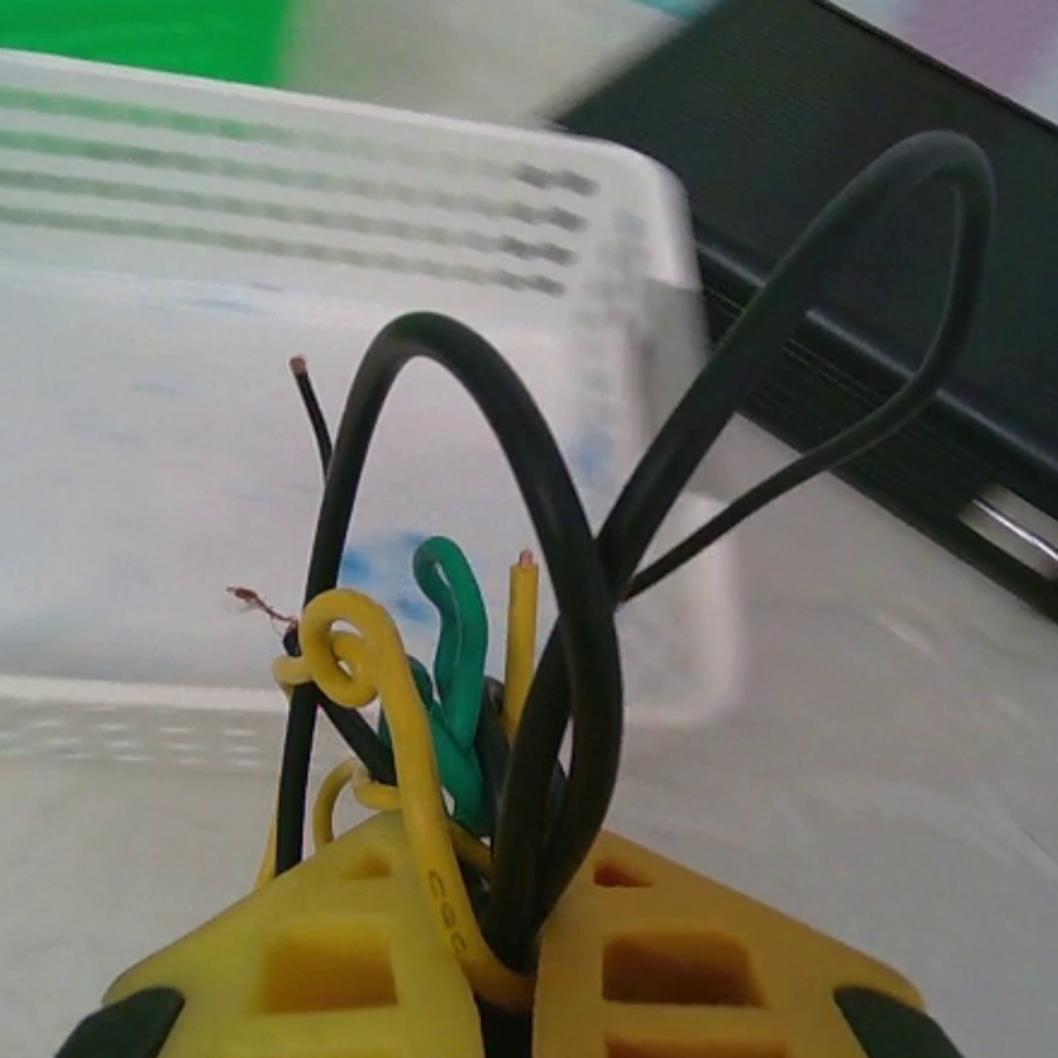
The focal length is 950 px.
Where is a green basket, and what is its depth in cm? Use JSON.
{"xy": [176, 10], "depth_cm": 32.4}
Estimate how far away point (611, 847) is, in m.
0.083
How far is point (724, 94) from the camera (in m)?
0.383
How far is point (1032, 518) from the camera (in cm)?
32.2
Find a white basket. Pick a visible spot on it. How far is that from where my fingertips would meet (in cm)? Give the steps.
Where the fingertips would meet: at (504, 886), depth ≈ 9.3 cm
White basket: at (32, 280), depth ≈ 35.2 cm
Ahead = object depth - fingertip depth = 35.2 - 9.3 = 25.9 cm
Right of the fingertips ≈ -17.2 cm
Down from the fingertips ≈ -12.9 cm
Total distance = √(ahead² + right² + down²) = √(25.9² + (-17.2)² + (-12.9)²) = 33.7 cm
